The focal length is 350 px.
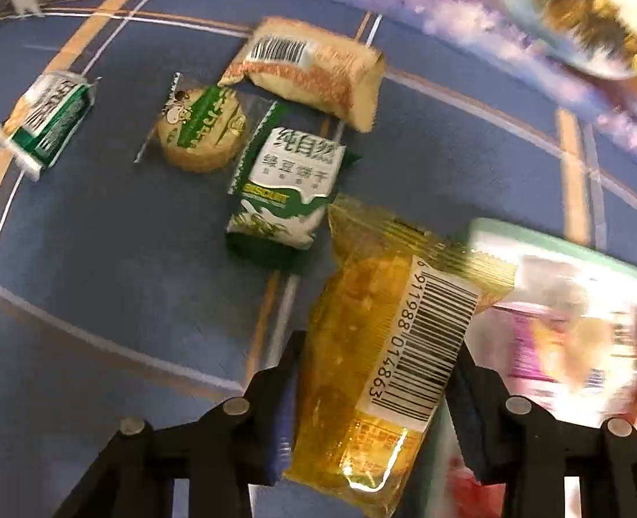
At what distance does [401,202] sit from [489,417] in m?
0.15

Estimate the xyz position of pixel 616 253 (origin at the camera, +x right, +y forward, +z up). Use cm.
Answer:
(26.2, 23.1, 0.3)

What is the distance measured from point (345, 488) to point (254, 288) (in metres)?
0.11

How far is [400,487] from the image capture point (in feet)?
0.30

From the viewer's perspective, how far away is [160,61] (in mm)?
203

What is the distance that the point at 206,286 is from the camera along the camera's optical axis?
176 mm

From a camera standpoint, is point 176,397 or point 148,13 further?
point 148,13

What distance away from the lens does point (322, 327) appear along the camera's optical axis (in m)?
0.11

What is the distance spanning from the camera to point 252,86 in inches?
7.99

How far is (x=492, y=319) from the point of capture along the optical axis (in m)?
0.17

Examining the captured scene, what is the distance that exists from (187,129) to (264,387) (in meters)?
0.14

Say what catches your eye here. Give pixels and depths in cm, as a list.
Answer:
- yellow snack pack (374, 372): 9.5 cm
- bench (87, 257): 16.7 cm
- white tray (576, 257): 19.5 cm

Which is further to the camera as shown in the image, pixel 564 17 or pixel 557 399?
pixel 564 17

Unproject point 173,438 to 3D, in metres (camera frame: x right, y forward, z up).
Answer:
(-0.036, 0.072, -0.043)

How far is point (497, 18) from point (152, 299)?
31.8cm

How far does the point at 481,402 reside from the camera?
7.6 cm

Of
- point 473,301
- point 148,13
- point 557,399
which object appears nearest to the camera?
point 473,301

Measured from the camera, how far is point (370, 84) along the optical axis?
0.19 meters
